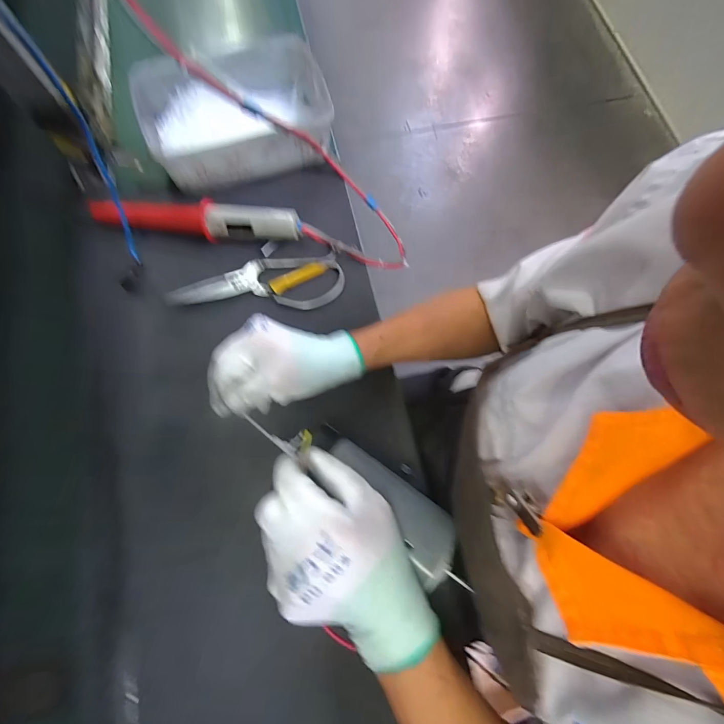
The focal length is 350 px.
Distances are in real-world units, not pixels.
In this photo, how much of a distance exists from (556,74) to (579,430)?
1972mm

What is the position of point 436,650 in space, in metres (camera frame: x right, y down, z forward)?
(0.052, 0.202, 0.246)

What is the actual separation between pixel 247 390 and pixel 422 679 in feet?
0.824

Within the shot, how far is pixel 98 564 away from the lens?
0.332m

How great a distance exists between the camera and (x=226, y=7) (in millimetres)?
794

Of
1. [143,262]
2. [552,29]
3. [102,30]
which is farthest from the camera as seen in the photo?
[552,29]

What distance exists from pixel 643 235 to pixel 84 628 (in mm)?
521

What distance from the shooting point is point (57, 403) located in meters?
0.394

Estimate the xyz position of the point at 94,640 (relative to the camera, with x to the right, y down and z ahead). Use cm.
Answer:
(-24.4, 25.4, 32.0)

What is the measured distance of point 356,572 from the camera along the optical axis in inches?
8.86

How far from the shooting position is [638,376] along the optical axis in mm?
171

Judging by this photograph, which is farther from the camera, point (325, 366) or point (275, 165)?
point (275, 165)

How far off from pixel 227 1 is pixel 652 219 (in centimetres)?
105.2

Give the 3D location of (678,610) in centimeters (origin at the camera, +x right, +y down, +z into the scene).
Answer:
(11.9, 9.4, 13.2)

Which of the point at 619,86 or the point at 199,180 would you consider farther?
the point at 619,86

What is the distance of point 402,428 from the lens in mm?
396

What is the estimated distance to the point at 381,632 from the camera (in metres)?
0.242

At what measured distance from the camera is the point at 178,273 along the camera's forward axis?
423mm

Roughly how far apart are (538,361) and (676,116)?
2320 millimetres

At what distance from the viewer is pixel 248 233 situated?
417 millimetres

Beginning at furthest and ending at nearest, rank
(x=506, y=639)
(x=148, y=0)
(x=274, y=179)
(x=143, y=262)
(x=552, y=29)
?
(x=552, y=29) → (x=148, y=0) → (x=274, y=179) → (x=143, y=262) → (x=506, y=639)

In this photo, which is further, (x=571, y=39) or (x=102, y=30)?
(x=571, y=39)

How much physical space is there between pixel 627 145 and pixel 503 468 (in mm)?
2028
